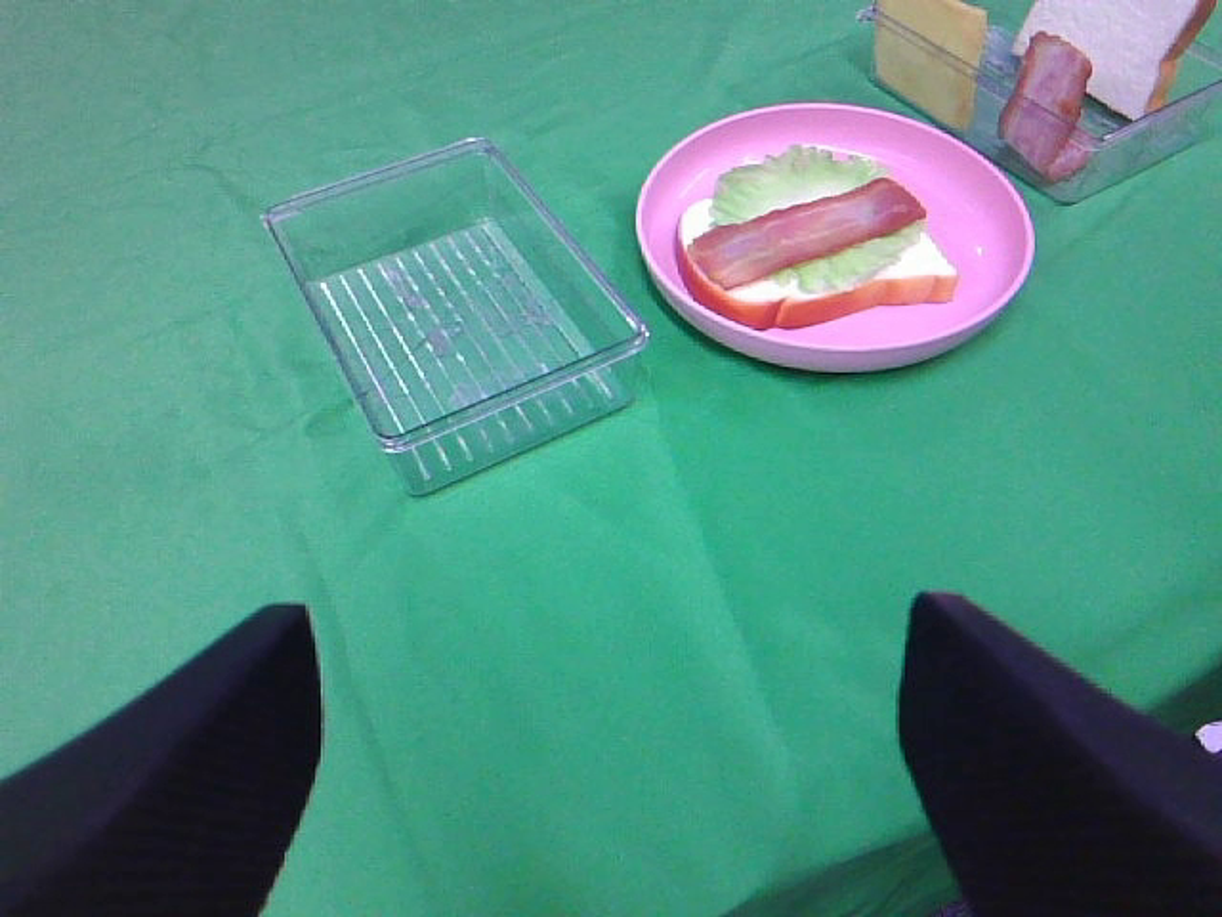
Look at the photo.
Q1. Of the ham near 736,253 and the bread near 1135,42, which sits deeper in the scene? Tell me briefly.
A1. It's the bread.

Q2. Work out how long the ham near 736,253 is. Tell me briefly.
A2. 127 mm, roughly.

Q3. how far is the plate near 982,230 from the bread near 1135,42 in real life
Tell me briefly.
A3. Looks like 180 mm.

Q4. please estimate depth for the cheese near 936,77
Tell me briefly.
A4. The camera is 601 mm from the cheese near 936,77.

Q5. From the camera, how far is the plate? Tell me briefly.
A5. Roughly 528 mm.

